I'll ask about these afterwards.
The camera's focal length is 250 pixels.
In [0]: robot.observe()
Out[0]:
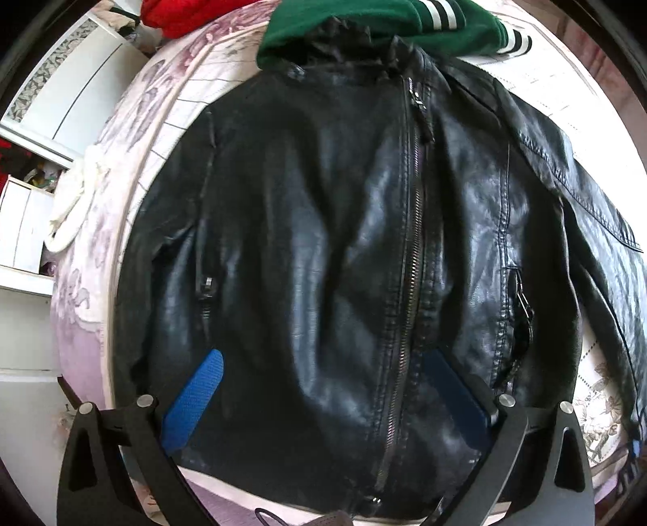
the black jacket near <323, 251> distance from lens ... 20.6cm
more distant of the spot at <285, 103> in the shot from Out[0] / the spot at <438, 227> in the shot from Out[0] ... the spot at <285, 103> in the shot from Out[0]
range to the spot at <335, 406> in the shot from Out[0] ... 18.5cm
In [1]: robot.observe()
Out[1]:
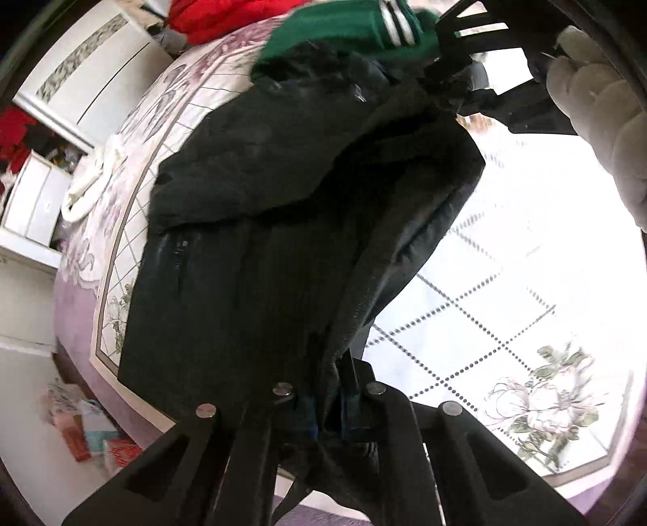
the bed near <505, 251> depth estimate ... 20.2cm
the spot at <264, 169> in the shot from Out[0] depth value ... 23.7cm
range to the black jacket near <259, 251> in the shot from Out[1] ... 24.3cm
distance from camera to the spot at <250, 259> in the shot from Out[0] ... 22.6cm
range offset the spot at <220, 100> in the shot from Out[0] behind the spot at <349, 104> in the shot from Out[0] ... 4.4cm
